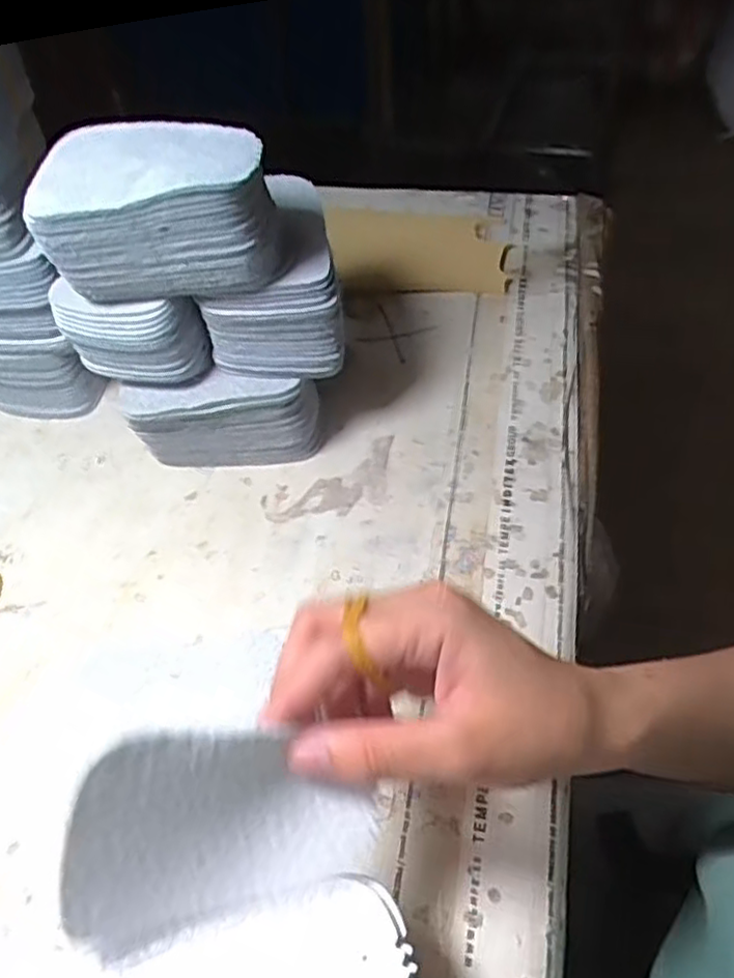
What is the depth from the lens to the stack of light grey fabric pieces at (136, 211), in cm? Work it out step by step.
Edge pixels: (22, 211), (276, 211)
True size across the view ≈ 11.9 cm
Size in pixels = 276 - 22 = 254 px
Focal length ≈ 720 px
Distance from the camera = focal length * true size / size in pixels = 720 * 11.9 / 254 = 33.7 cm
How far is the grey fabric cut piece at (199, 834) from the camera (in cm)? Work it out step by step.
Edge pixels: (61, 912), (372, 790)
True size across the view ≈ 10.4 cm
Size in pixels = sqrt((372 - 61)^2 + (912 - 790)^2) = 334 px
Distance from the camera = focal length * true size / size in pixels = 720 * 10.4 / 334 = 22.4 cm
